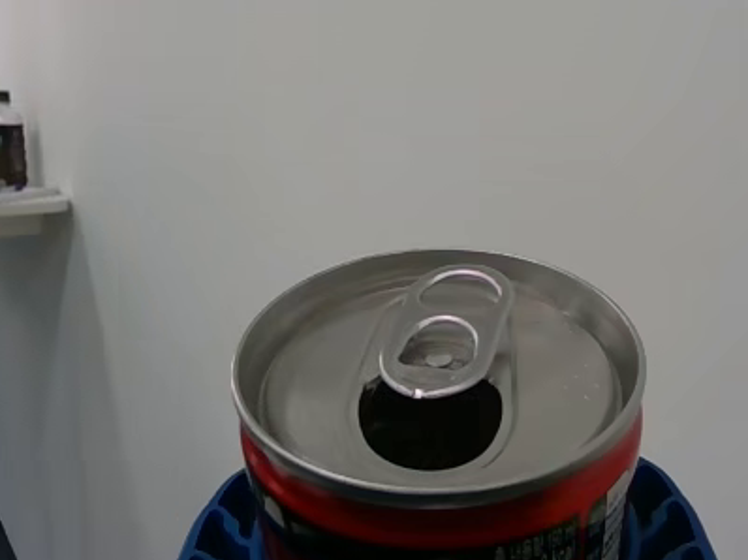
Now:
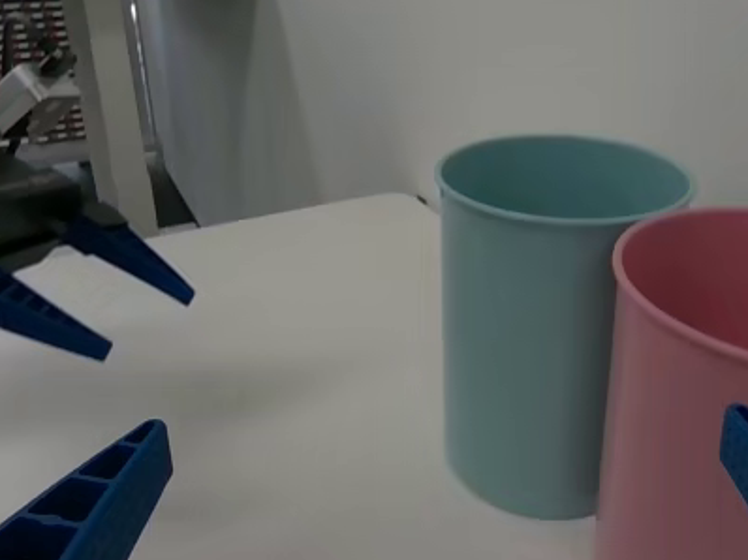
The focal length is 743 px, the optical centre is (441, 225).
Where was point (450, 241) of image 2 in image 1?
out of view
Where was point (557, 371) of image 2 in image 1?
out of view
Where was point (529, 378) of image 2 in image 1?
out of view
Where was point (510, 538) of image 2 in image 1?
out of view
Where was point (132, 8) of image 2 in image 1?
out of view
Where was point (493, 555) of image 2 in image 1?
out of view
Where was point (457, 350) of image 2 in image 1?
out of view
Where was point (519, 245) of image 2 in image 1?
out of view
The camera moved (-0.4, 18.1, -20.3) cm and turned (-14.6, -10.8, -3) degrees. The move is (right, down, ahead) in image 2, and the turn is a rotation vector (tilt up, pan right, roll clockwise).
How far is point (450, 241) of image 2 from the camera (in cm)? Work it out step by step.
Match in image 1: out of view, so can't triangulate
Depth ≈ 46.3 cm
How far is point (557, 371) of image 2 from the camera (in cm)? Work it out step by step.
Match in image 1: out of view, so can't triangulate
Depth ≈ 44.4 cm
